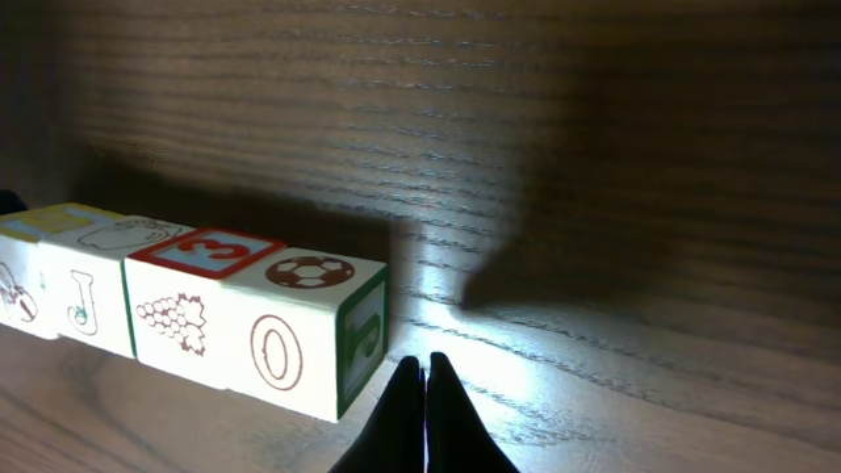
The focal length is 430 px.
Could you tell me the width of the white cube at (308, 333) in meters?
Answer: 0.040 meters.
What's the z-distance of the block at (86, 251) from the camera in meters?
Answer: 0.109 meters.
